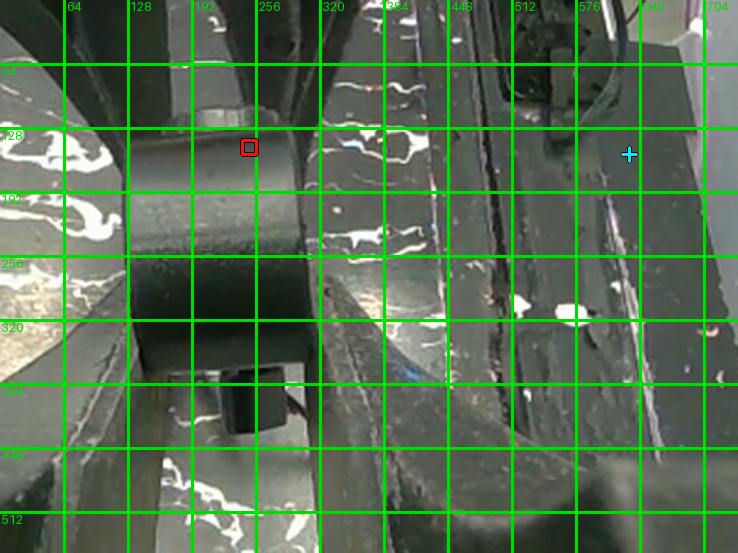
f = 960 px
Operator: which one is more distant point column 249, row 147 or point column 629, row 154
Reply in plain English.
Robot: Depth comparison of point column 249, row 147 and point column 629, row 154: the farther is point column 629, row 154.
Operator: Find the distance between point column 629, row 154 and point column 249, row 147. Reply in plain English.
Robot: Measured point to point, point column 629, row 154 and point column 249, row 147 are 47.9 cm apart.
